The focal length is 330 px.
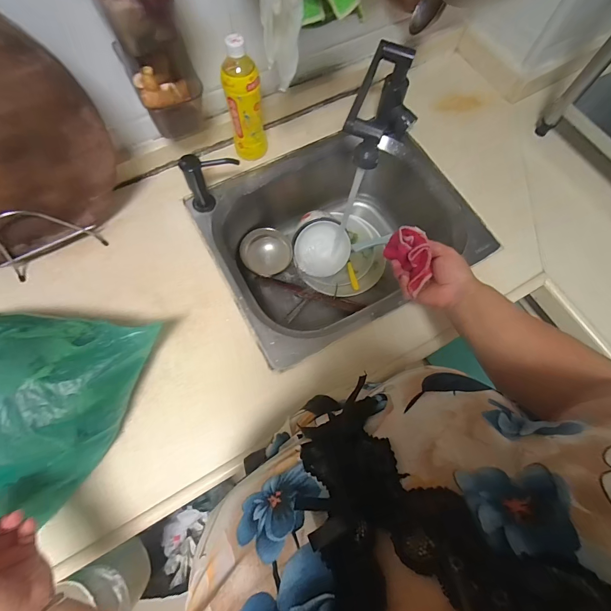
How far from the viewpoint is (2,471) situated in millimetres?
398

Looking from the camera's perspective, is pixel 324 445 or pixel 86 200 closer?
pixel 324 445

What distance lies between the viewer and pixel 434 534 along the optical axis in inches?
7.30

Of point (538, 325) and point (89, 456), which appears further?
point (89, 456)

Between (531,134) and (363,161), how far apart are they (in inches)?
18.71

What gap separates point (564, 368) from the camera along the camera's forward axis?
1.110 ft

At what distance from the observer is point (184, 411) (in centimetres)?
51.9

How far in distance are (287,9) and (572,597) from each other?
0.583m

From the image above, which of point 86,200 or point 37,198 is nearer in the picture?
point 37,198

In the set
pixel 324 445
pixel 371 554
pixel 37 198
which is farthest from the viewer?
pixel 37 198

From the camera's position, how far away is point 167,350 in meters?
0.544

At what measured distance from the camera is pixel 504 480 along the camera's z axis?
0.631ft

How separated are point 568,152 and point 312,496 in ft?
2.849

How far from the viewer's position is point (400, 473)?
0.744ft

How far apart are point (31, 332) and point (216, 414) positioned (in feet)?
0.892

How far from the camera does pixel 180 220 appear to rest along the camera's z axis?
25.28 inches

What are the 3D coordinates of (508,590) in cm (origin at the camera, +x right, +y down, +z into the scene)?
(9.3, 13.0, 15.0)

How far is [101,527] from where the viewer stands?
1.544ft

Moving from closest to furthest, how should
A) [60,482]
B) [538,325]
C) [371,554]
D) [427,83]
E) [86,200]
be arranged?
[371,554]
[538,325]
[60,482]
[86,200]
[427,83]

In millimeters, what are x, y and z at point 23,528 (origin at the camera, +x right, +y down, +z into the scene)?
(-291, 231, 340)

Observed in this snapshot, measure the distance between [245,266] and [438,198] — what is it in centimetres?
45.4

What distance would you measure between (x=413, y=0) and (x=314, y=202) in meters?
0.431

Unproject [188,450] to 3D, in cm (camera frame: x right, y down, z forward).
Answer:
(-18.0, 22.3, 50.7)
